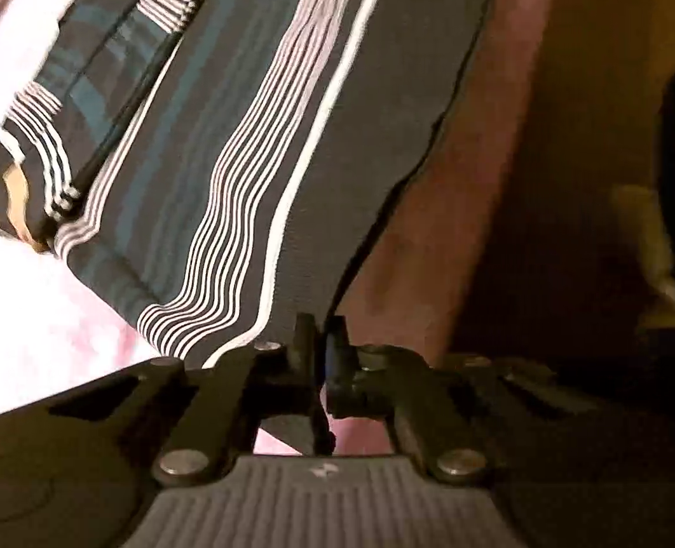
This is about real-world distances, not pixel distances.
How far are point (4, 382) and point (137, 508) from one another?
1.701 feet

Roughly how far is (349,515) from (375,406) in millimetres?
46

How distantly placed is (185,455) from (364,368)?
0.171 feet

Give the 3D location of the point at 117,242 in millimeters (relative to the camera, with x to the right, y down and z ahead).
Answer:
(-180, -23, 361)

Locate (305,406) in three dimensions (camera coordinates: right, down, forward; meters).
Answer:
(-0.007, 0.030, 0.106)

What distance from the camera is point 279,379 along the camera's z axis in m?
0.105

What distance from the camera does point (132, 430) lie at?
0.233 ft

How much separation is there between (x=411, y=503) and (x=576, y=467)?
2.5cm

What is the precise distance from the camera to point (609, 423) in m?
0.068

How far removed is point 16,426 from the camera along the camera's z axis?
0.064 metres

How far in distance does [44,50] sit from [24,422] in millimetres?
703

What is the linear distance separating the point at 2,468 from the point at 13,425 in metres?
0.012

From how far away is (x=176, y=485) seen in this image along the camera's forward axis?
6.0 centimetres

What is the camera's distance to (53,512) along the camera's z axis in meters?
0.049

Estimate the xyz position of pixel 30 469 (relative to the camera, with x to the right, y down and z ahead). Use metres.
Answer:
(-0.044, 0.030, 0.055)

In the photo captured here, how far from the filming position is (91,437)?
0.214 feet

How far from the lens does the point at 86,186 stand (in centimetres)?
38.7

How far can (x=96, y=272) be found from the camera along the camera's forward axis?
1.190 ft
